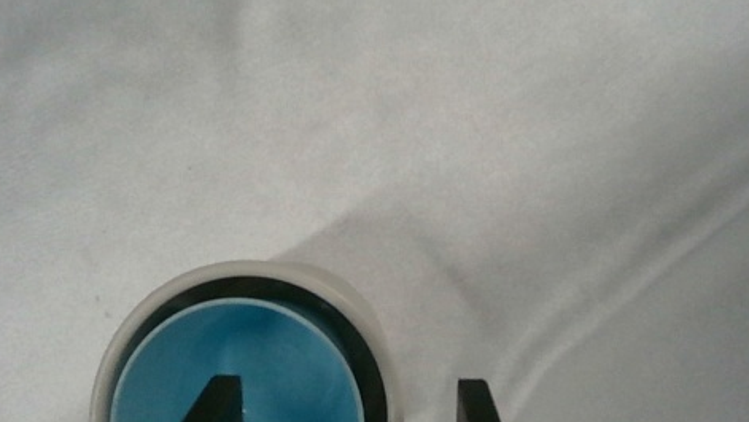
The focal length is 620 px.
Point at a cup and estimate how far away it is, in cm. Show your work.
Location: (283, 327)
Edges: (93, 413), (401, 413)
Span in the image = 401 - 93 = 308 px
True span ≈ 9.2 cm
Depth = focal length · true span / span in the image = 620 · 9.2 / 308 = 18.5 cm
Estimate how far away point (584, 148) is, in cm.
27.5
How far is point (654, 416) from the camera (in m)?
0.27
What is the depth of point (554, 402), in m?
0.27
